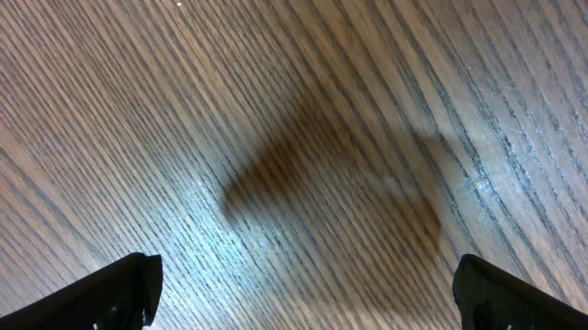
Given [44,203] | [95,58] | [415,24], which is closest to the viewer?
[415,24]

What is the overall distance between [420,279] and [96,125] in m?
0.144

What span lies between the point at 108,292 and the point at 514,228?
128 mm

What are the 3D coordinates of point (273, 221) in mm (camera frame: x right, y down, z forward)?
(-9, 22, 119)

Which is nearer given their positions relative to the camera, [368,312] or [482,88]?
[482,88]

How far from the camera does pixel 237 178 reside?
0.117m

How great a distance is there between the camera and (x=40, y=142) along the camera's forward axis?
0.129 metres

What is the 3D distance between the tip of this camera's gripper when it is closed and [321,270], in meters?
0.029

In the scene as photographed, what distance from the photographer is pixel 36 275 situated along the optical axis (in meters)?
0.147

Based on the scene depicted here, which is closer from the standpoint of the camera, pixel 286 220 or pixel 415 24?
pixel 415 24

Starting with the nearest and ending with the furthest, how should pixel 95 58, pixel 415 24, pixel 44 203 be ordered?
pixel 415 24, pixel 95 58, pixel 44 203

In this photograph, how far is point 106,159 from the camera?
12.5cm

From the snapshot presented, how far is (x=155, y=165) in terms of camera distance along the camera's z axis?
4.80 inches

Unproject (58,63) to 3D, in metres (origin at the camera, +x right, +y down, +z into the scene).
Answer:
(-0.095, -0.041, 0.119)

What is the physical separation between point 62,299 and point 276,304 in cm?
8.3

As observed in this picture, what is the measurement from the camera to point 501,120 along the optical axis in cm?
9.7

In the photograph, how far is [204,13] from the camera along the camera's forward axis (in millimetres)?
105

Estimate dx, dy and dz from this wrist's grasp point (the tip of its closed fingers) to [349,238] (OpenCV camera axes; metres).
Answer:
(0.022, -0.006, 0.020)

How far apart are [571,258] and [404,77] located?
0.087m

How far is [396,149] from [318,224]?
40 mm

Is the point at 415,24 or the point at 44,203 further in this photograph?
the point at 44,203

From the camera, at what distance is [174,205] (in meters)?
0.125

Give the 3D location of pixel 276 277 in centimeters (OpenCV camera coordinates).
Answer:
(-0.8, 4.7, 12.5)

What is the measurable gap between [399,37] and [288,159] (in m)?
0.056

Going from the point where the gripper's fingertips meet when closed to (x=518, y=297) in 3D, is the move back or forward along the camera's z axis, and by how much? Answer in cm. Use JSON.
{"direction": "back", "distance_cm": 2.8}

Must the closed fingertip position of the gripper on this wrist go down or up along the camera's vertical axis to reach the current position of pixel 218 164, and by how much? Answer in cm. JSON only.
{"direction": "up", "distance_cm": 3.4}

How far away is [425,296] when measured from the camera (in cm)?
11.6
